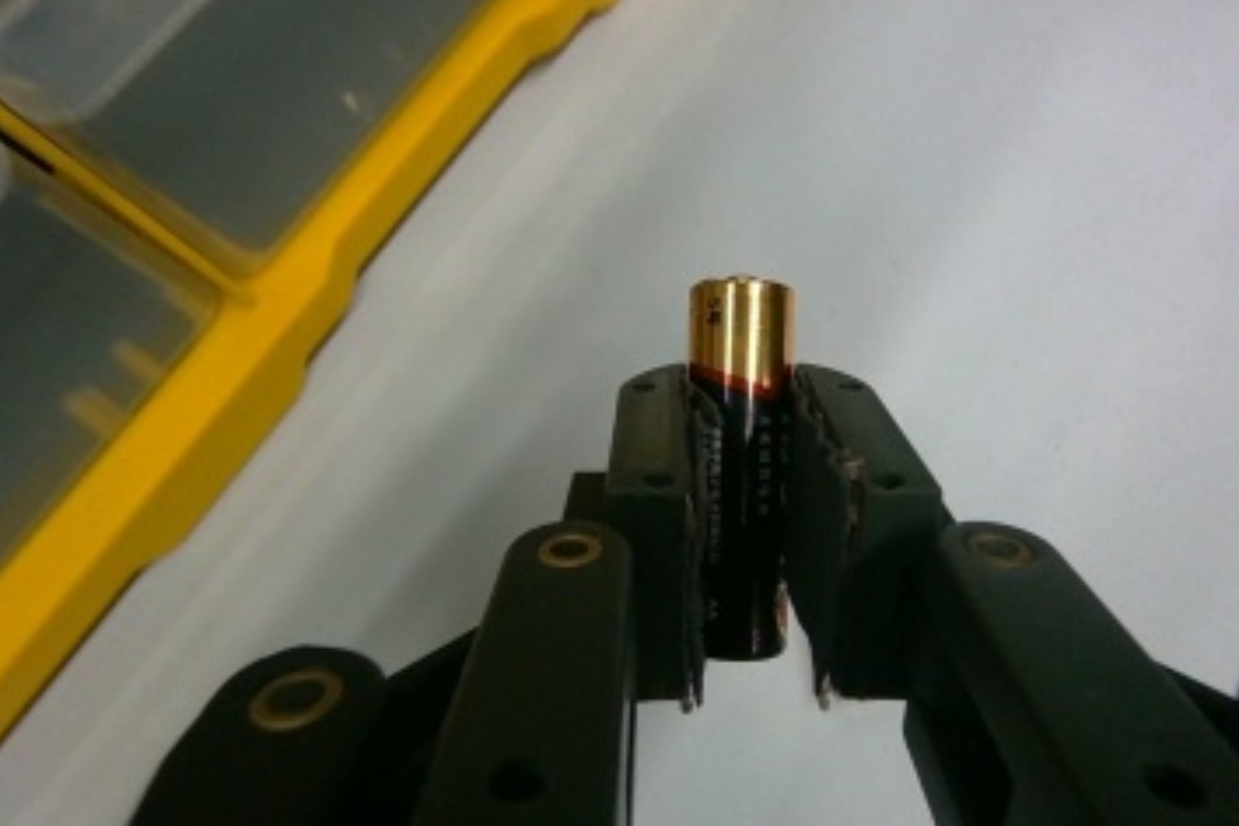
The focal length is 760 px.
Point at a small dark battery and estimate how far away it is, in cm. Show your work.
Location: (736, 306)
Edge pixels: (742, 278), (742, 659)
Apparent span = 659 - 278 = 381 px
Real span ≈ 4.5 cm
Depth = focal length × real span / apparent span = 760 × 4.5 / 381 = 9.0 cm
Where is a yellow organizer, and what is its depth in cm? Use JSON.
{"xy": [243, 117], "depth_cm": 15.3}
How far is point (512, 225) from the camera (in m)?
0.210
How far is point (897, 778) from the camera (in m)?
0.171
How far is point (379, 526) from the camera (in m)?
0.189
